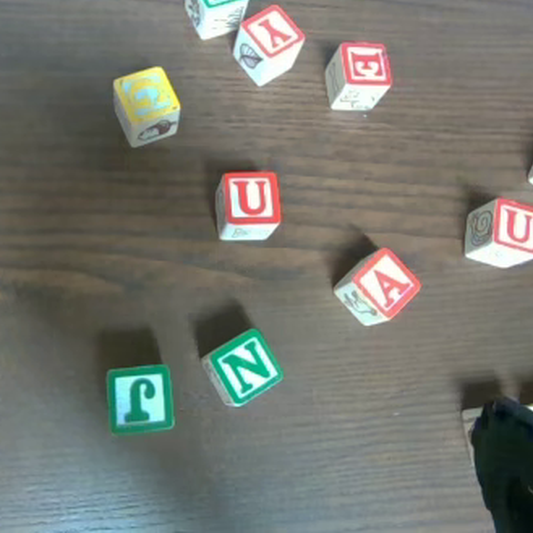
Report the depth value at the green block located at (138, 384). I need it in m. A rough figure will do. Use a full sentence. The green block located at (138, 384) is at a depth of 0.25 metres.
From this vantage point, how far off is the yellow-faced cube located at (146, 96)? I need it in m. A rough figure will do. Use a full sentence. The z-distance from the camera to the yellow-faced cube located at (146, 96) is 0.30 metres.
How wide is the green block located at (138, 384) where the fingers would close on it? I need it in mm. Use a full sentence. The green block located at (138, 384) has a width of 29 millimetres.
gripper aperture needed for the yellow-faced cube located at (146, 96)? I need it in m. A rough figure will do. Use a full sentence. The true width of the yellow-faced cube located at (146, 96) is 0.03 metres.
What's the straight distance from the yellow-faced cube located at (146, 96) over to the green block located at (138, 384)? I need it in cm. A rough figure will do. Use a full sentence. A string stretched from the yellow-faced cube located at (146, 96) to the green block located at (138, 384) would measure 16 centimetres.
